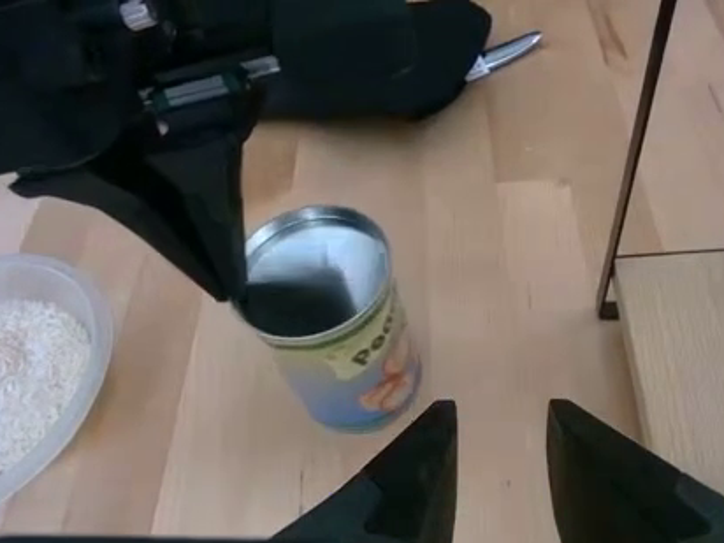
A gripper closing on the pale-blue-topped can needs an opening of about 2.3 inches.
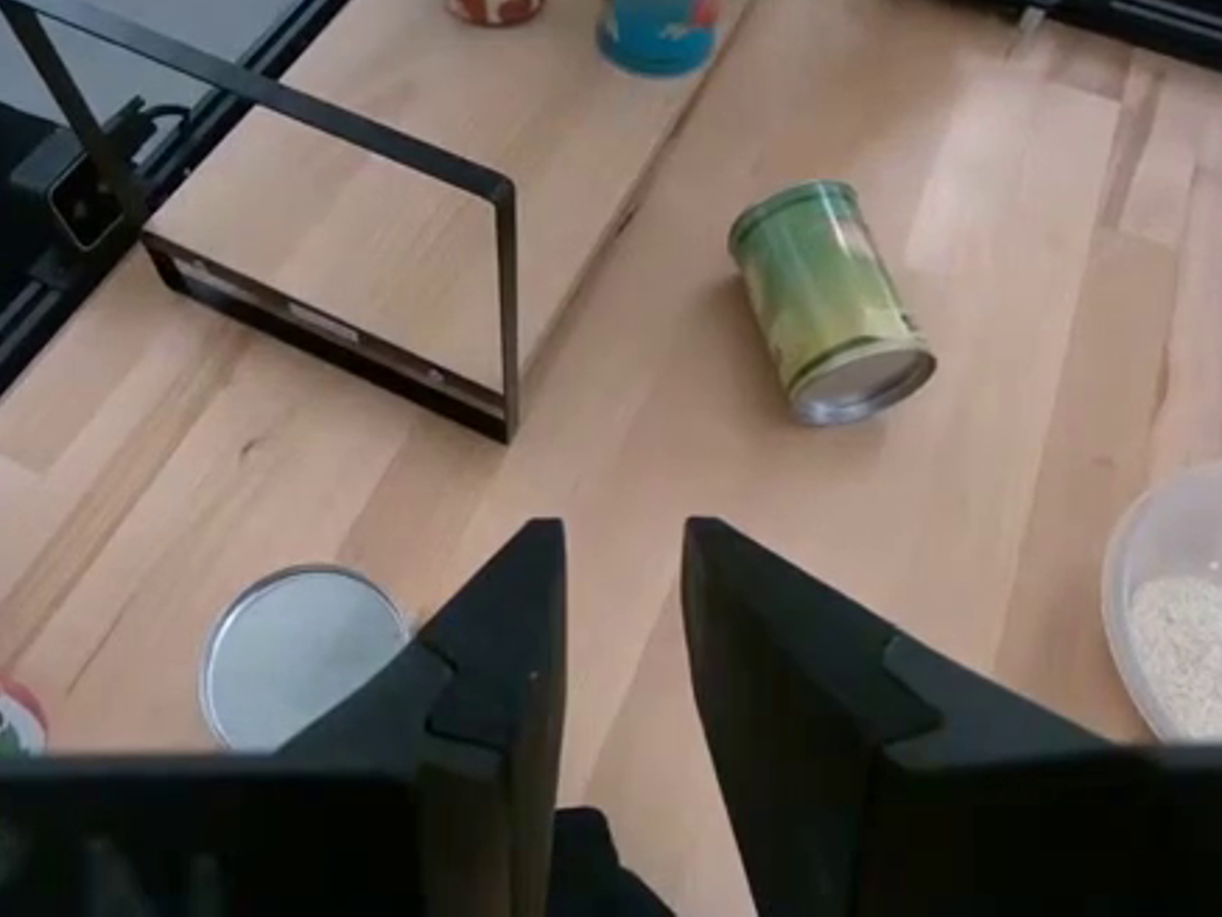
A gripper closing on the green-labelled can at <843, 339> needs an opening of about 2.4 inches.
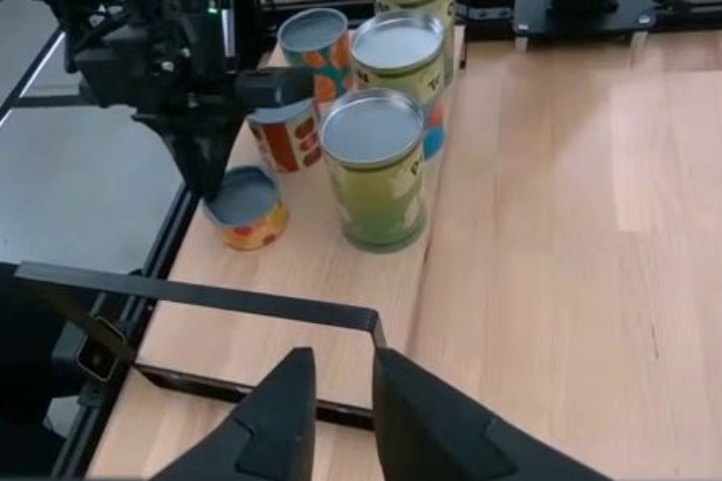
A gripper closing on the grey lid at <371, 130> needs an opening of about 2.5 inches.
